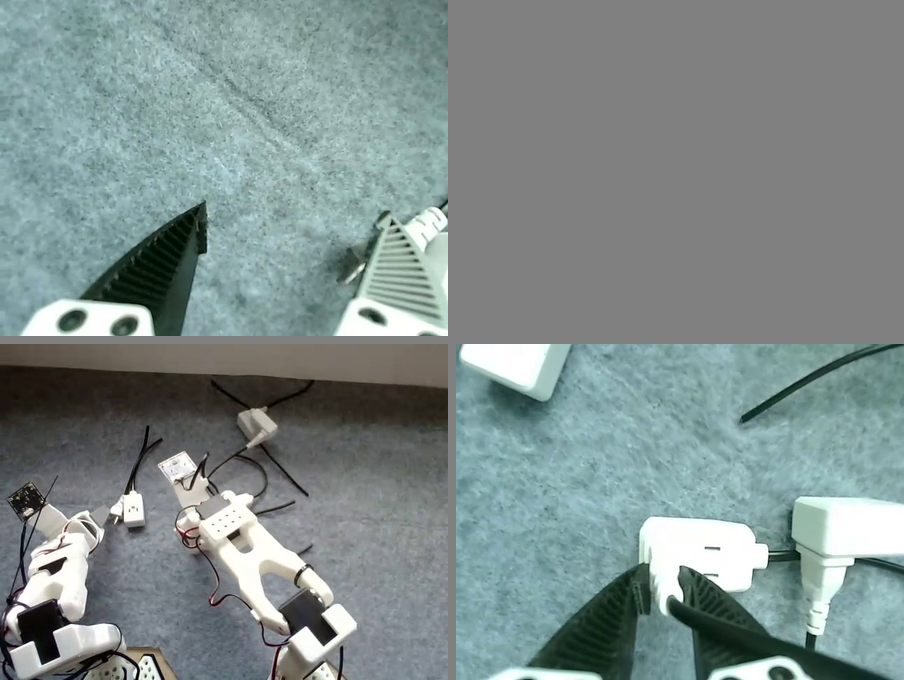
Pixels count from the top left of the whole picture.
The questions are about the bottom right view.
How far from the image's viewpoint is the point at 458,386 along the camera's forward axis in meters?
0.16

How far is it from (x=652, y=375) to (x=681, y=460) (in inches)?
1.81

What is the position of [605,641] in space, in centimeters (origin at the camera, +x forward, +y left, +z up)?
(8.3, 2.1, -3.4)

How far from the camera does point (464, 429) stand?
6.48 inches

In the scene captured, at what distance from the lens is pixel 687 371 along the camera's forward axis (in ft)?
0.54

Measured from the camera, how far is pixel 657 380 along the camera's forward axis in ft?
0.54

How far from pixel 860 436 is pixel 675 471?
106mm

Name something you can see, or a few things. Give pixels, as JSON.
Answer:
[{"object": "white socket block", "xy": [701, 551]}]

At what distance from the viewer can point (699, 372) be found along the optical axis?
16.6 centimetres

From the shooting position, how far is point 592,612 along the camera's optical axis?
3.52 inches

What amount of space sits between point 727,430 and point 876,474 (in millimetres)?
92

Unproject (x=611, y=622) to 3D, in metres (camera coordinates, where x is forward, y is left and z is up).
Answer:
(0.088, 0.021, -0.031)

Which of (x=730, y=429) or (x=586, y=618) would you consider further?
(x=730, y=429)

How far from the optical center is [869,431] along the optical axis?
0.18 m

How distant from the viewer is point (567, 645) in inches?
3.15

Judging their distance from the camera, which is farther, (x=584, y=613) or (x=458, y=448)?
(x=458, y=448)

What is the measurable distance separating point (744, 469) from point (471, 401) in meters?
0.15
